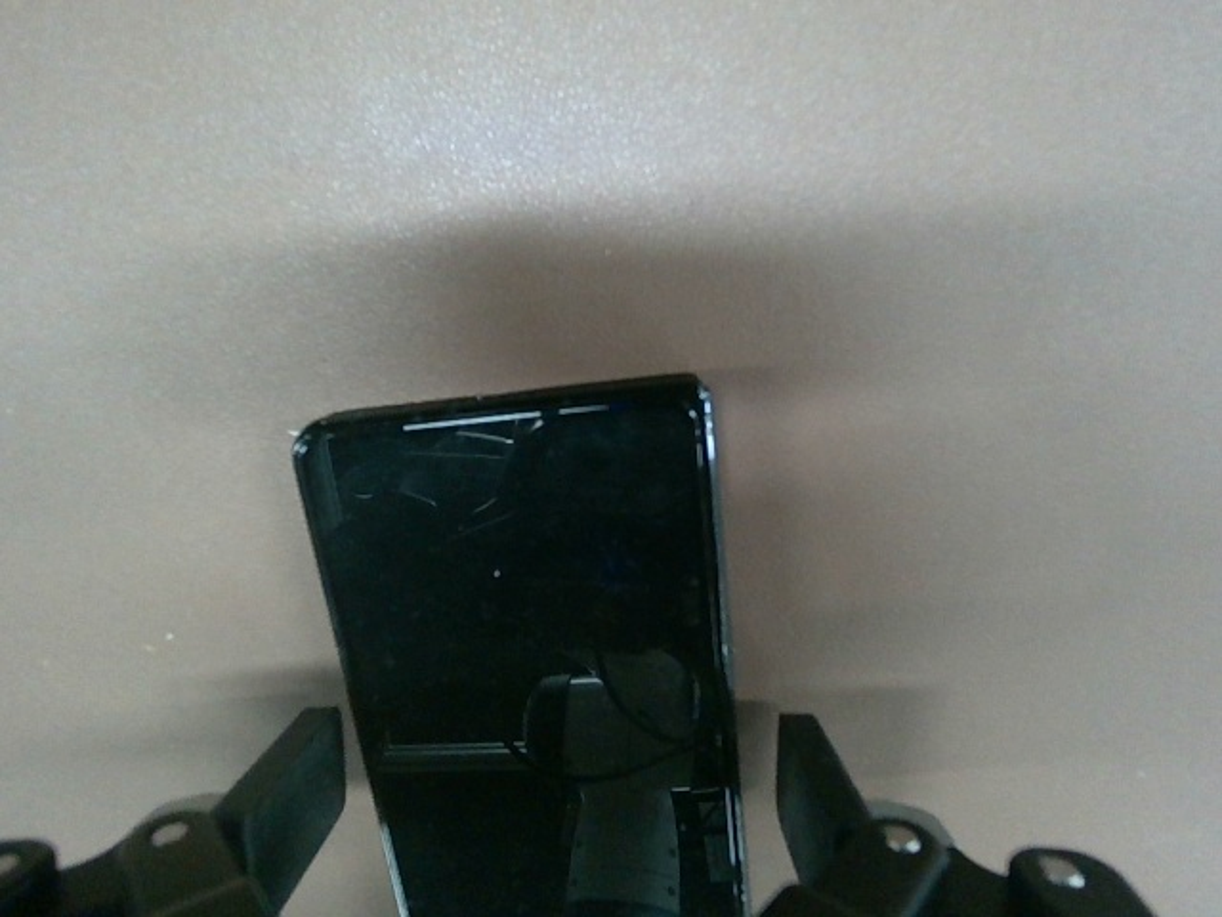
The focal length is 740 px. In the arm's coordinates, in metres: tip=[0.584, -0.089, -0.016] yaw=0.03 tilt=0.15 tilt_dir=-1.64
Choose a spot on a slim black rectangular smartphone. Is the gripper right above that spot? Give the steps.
Slim black rectangular smartphone: pixel (520, 545)
Going straight down, the gripper lands at: (567, 730)
Offset right in the image ≈ -0.004 m
Offset up in the image ≈ 0.054 m
Image right, in the arm's axes = (cos(yaw), sin(yaw)) = (cos(0.03), sin(0.03)) = (1.000, 0.030)
Image up, in the arm's axes = (-sin(yaw), cos(yaw)) = (-0.030, 1.000)
Move = offset right * image right + offset up * image up = -0.004 * (1.000, 0.030) + 0.054 * (-0.030, 1.000) = (-0.006, 0.054) m
New position = tip + move = (0.584, -0.089) + (-0.006, 0.054) = (0.578, -0.035) m
Distance to move = sqrt((-0.006)^2 + 0.054^2) = 0.054 m
Lined up (within 0.02 m)? 0.054 >= 0.02, so no
